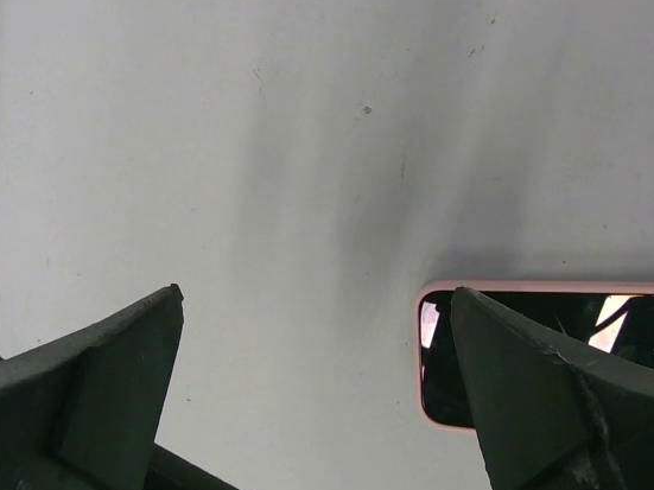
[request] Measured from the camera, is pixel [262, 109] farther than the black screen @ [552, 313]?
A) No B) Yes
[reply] B
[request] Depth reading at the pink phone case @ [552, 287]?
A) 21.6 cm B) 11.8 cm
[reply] A
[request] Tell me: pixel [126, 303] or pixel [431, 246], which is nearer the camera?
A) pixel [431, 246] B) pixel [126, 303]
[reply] A
